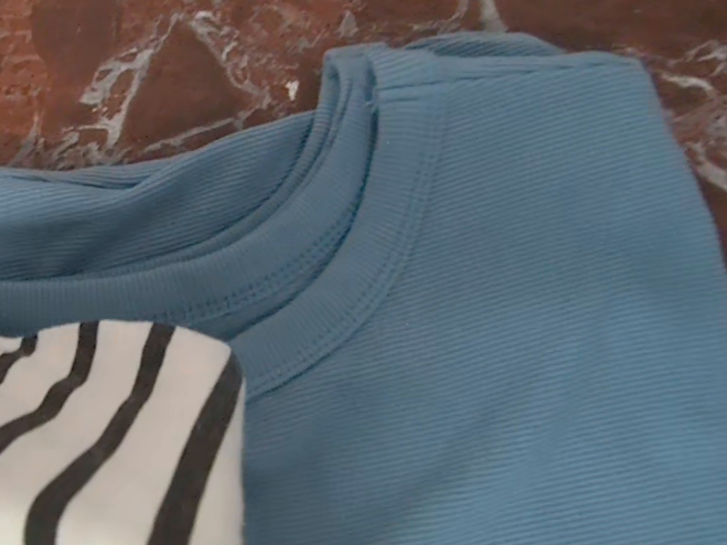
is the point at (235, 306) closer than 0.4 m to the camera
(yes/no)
yes

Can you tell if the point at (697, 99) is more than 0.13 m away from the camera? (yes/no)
yes

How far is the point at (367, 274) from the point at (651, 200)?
Somewhere around 0.085 m.

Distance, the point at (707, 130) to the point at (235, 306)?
Just about 0.166 m.

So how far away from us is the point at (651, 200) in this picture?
Somewhere near 0.245 m.

